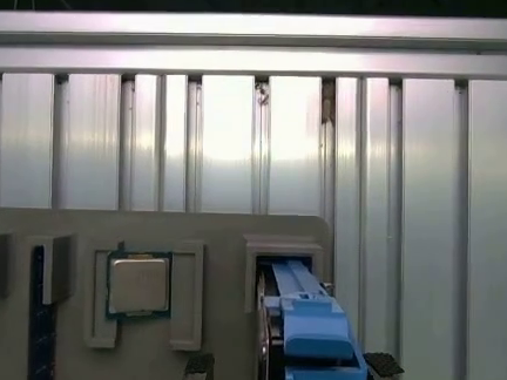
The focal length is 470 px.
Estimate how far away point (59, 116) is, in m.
0.280
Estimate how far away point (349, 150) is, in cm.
27.9
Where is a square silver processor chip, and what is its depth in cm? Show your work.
Pixel: (139, 280)
Endpoints: (109, 286), (168, 286)
Size in pixels = 168 − 109 = 59 px
True size ≈ 3.2 cm
Depth = focal length × true size ÷ size in pixels = 470 × 3.2 ÷ 59 = 25.5 cm
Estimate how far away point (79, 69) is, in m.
0.279
